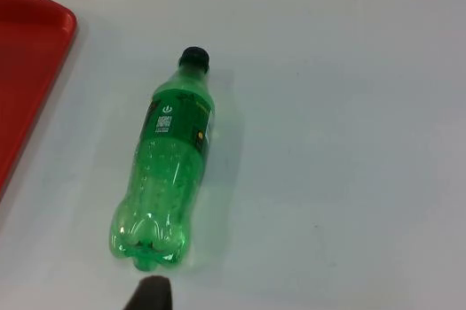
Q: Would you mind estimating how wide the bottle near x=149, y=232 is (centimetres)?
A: around 6.0 cm
